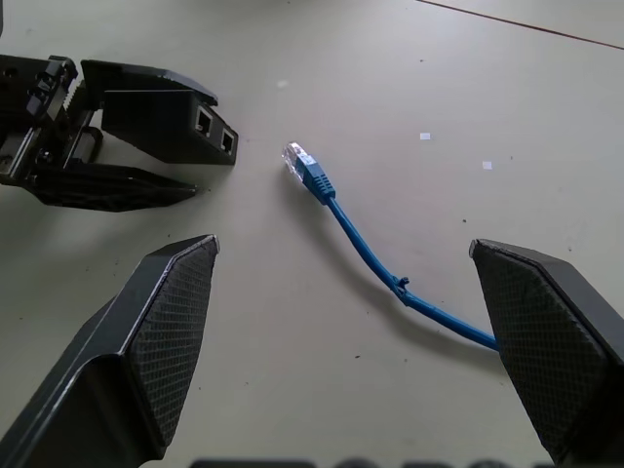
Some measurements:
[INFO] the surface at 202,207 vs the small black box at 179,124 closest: the small black box at 179,124
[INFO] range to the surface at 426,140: 21.2 cm
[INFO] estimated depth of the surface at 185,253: 8.3 cm
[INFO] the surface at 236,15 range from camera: 29.2 cm
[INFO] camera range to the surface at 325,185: 19.3 cm
